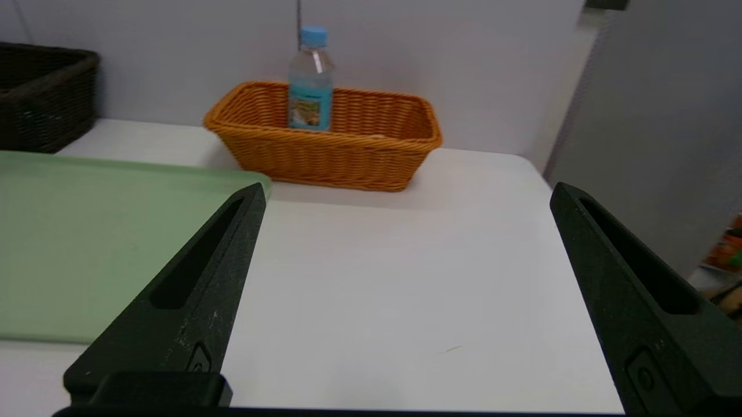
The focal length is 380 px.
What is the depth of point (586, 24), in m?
0.573
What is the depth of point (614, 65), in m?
0.660
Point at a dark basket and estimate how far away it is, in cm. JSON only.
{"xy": [29, 61], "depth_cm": 55.6}
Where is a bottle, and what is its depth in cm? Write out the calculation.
Position in the image: (310, 70)
Opposite edges: (289, 76), (331, 79)
Apparent size = sqrt((331 - 289)^2 + (79 - 76)^2) = 42 px
Physical size: about 5.5 cm
Depth = focal length * physical size / apparent size = 380 * 5.5 / 42 = 49.8 cm
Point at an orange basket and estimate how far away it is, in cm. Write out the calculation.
Position in the image: (367, 155)
Opposite edges: (204, 124), (439, 147)
Apparent size = sqrt((439 - 204)^2 + (147 - 124)^2) = 236 px
Physical size: about 27.3 cm
Depth = focal length * physical size / apparent size = 380 * 27.3 / 236 = 44.0 cm
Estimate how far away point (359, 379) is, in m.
0.281
